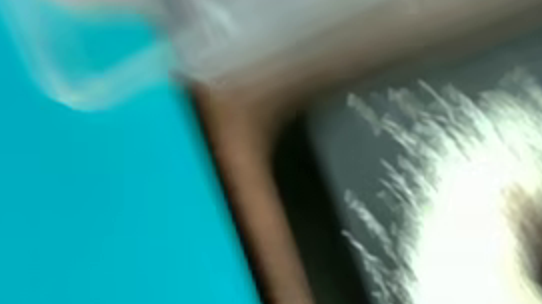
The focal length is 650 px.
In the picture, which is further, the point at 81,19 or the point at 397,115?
the point at 397,115

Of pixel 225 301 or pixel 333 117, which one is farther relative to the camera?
pixel 225 301

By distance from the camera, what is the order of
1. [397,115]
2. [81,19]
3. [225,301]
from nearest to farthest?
[81,19], [397,115], [225,301]

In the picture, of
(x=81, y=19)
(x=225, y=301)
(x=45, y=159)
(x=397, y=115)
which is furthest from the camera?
(x=45, y=159)

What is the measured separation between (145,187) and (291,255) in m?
0.094

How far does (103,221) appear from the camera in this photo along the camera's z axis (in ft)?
1.282

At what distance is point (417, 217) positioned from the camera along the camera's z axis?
0.296 metres

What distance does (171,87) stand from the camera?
1.154 ft

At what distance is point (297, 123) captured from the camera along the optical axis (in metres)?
0.317

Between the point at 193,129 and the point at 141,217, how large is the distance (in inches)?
2.73

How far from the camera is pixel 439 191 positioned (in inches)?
11.38

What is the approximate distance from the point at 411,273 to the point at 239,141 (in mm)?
111

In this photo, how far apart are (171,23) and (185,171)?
77 mm

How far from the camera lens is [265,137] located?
333 millimetres

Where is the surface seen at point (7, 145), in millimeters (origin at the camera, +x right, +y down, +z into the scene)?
(-158, -3, 418)

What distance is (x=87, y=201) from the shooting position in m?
0.394

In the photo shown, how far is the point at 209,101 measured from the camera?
1.134ft

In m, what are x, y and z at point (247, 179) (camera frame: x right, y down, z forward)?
(-0.011, 0.015, 0.342)

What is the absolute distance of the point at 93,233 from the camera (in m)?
0.396

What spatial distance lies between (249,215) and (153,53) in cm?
9.4

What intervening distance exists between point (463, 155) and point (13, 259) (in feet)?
0.976

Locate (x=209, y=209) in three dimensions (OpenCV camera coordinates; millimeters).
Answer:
(-32, 31, 352)

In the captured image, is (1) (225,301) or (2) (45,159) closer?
(1) (225,301)
